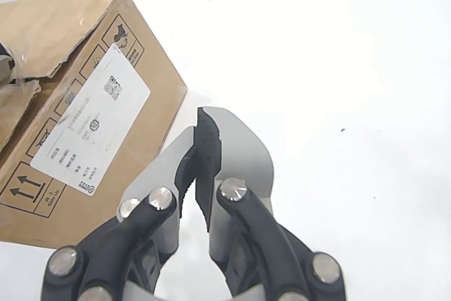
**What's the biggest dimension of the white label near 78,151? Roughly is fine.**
0.12 m

